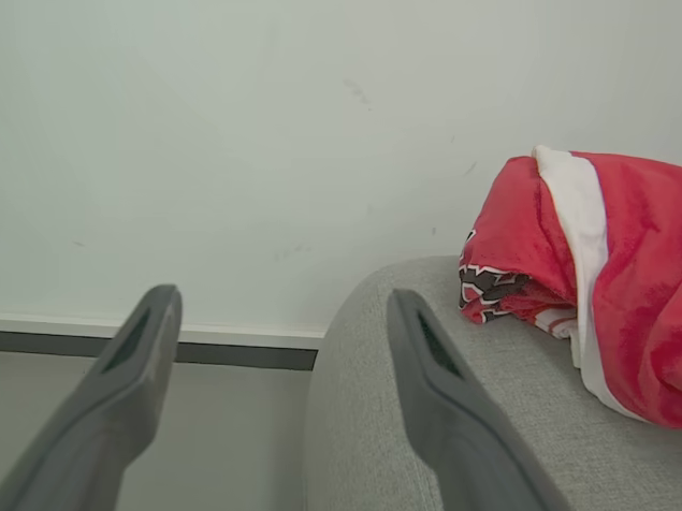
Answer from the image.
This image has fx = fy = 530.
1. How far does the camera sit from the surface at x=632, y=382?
Approx. 0.282 metres
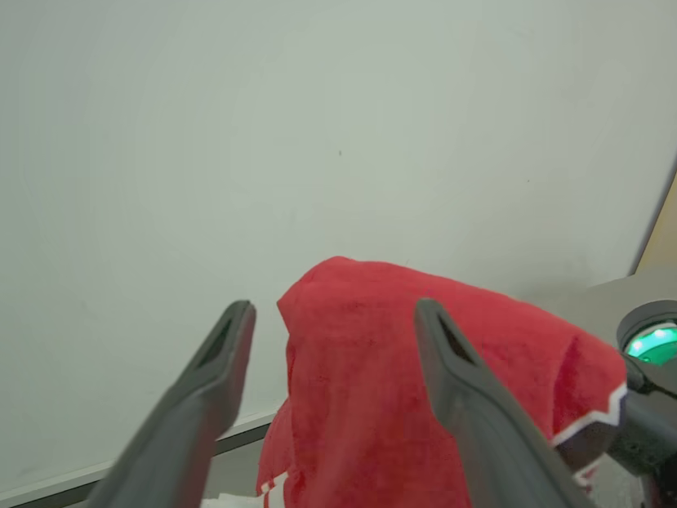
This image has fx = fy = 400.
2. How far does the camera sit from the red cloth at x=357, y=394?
Approx. 0.139 metres
